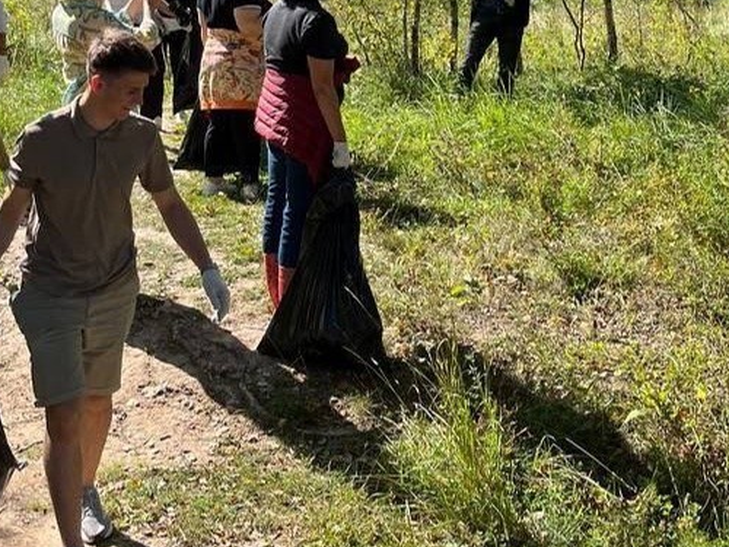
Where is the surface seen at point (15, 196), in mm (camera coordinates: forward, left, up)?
(3896, 1132, 249)

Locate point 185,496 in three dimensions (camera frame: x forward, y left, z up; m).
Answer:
(4.85, 0.71, -0.88)

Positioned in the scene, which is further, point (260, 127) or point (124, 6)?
point (124, 6)

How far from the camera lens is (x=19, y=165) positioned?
384 cm

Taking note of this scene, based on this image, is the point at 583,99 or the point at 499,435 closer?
the point at 499,435

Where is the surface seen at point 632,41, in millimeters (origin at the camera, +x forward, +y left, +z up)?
(13314, -2920, 2535)

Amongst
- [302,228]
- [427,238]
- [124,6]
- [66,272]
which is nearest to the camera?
[66,272]

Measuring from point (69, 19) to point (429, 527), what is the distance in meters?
3.33

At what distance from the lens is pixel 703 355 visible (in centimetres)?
552

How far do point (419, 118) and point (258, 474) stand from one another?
4957mm

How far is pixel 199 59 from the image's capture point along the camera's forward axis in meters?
8.98

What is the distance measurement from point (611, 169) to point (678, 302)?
185 cm

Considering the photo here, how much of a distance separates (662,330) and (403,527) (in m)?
2.03

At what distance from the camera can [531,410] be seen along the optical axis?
527 cm

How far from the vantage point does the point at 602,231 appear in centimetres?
701

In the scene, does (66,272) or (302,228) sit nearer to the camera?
(66,272)

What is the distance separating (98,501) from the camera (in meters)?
4.59

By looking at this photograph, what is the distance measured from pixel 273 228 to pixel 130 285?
183 cm

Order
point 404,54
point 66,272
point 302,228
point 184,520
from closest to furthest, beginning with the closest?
1. point 66,272
2. point 184,520
3. point 302,228
4. point 404,54

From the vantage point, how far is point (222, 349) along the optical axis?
5.99 meters

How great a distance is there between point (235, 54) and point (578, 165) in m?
2.46

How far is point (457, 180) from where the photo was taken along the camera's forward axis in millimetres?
8101

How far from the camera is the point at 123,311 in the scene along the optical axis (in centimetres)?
414
